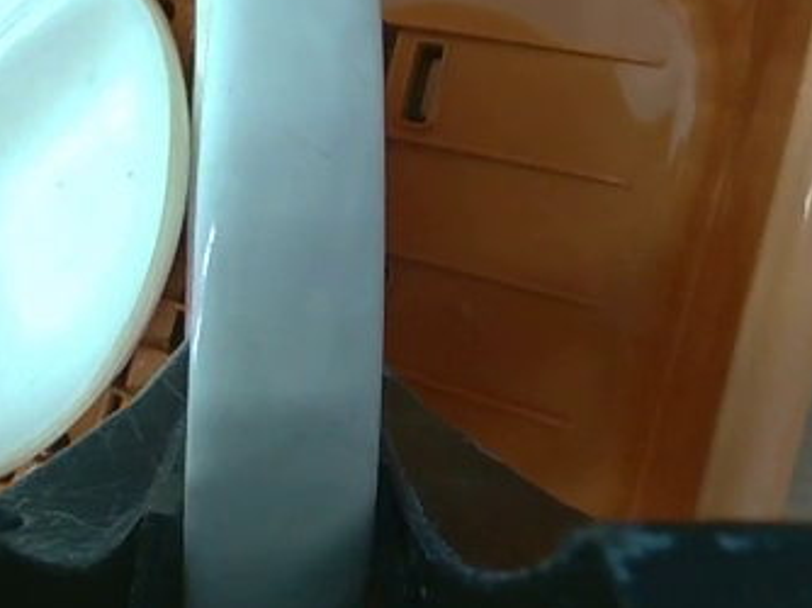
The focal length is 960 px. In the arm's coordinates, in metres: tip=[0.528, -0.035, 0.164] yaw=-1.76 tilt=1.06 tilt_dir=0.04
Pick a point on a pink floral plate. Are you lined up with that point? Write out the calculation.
Pink floral plate: pixel (280, 120)
Where the gripper would land if lowered straight down: (461, 351)
Gap right in the picture ≈ 0.028 m (as if seen from straight overhead; perspective puts the point's pixel left of the landing spot)
Gap up in the picture ≈ 0.018 m
Picture right, in the arm's axes = (cos(yaw), sin(yaw)) = (cos(-1.76), sin(-1.76)) = (-0.188, -0.982)
Picture up, in the arm's axes = (-sin(yaw), cos(yaw)) = (0.982, -0.188)
Move = gap right × picture right + gap up × picture up = 0.028 × (-0.188, -0.982) + 0.018 × (0.982, -0.188) = (0.012, -0.031) m
Target = tip + move = (0.528, -0.035) + (0.012, -0.031) = (0.540, -0.066) m
Distance to move = √(0.012² + (-0.031)²) = 0.033 m
Lined up (within 0.02 m)? 0.033 ≥ 0.02, so no
